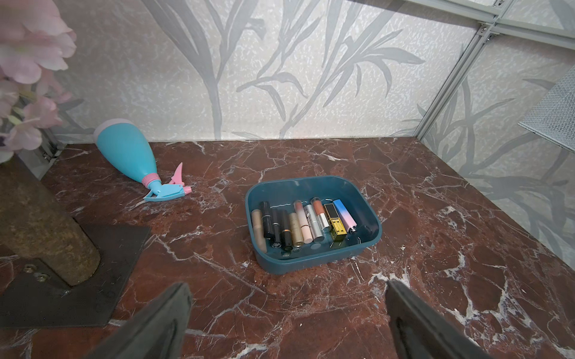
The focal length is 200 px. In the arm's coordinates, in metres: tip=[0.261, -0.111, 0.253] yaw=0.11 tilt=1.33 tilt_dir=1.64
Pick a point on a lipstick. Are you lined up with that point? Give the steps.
Lipstick: at (306, 233)
Where the gripper would land if it went straight down: below the image
Gap right in the image ≈ 0.079 m
Gap up in the image ≈ 0.193 m
Image right, in the arm's axes = (cos(yaw), sin(yaw)) = (cos(0.11), sin(0.11)) = (0.994, 0.110)
Image up, in the arm's axes = (-sin(yaw), cos(yaw)) = (-0.110, 0.994)
Move = gap right × image right + gap up × image up = 0.079 × (0.994, 0.110) + 0.193 × (-0.110, 0.994) = (0.057, 0.201) m
Goal = tip + move = (0.261, -0.111) + (0.057, 0.201) = (0.318, 0.090) m
Length of the move = √(0.057² + 0.201²) = 0.209 m
Lined up (within 0.02 m)? 0.209 ≥ 0.02, so no
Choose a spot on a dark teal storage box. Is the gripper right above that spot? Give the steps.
Dark teal storage box: at (282, 192)
Where the gripper would land if it went straight down: below the image
Gap right in the image ≈ 0.027 m
Gap up in the image ≈ 0.269 m
Image right, in the arm's axes = (cos(yaw), sin(yaw)) = (cos(0.11), sin(0.11)) = (0.994, 0.110)
Image up, in the arm's axes = (-sin(yaw), cos(yaw)) = (-0.110, 0.994)
Move = gap right × image right + gap up × image up = 0.027 × (0.994, 0.110) + 0.269 × (-0.110, 0.994) = (-0.003, 0.270) m
Goal = tip + move = (0.261, -0.111) + (-0.003, 0.270) = (0.258, 0.159) m
Length of the move = √((-0.003)² + 0.270²) = 0.270 m
Lined up (within 0.02 m)? 0.270 ≥ 0.02, so no
